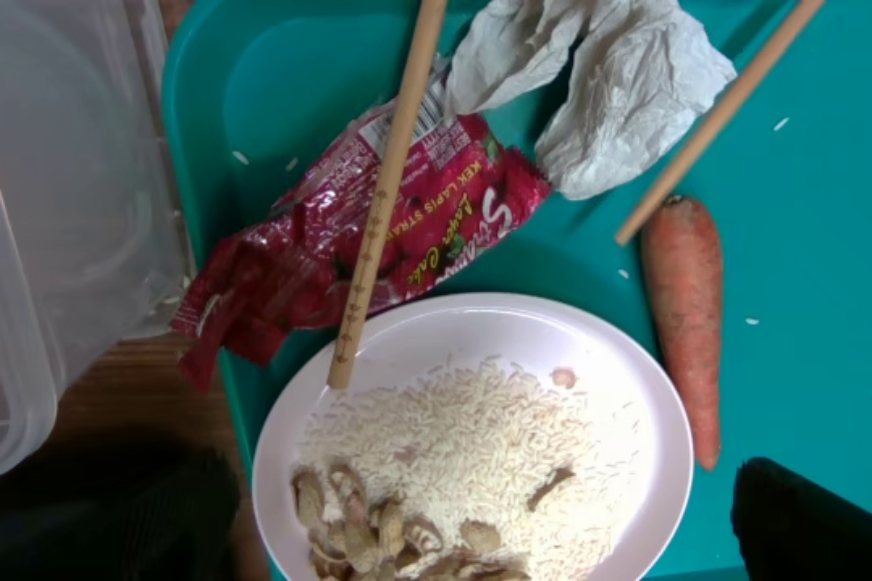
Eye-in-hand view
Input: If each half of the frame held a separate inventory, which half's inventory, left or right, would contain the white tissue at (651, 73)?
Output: Right
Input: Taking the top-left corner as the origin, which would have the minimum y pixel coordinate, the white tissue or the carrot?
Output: The white tissue
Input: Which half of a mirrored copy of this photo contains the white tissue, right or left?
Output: Left
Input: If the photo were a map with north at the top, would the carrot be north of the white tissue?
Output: No
